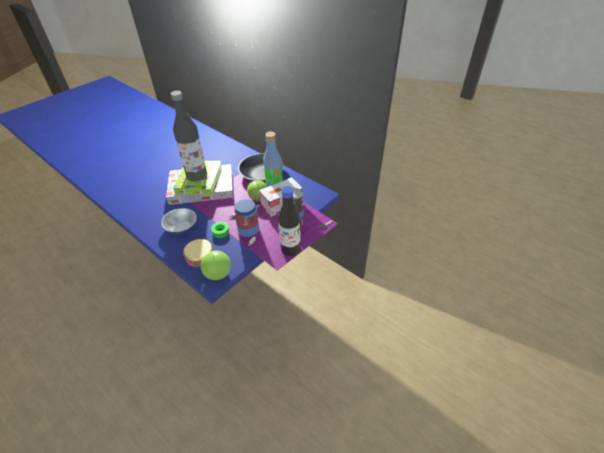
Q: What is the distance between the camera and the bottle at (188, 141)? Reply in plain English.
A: Depth: 4.0 ft.
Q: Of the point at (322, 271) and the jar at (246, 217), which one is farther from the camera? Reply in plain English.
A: The point at (322, 271) is further away.
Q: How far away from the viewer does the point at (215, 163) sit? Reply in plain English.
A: About 4.6 ft.
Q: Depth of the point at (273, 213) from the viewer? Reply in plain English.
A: The depth is 4.2 ft.
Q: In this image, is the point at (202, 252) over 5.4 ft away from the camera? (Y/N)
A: N
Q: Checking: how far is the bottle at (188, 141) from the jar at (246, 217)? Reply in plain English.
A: roughly 1.0 ft
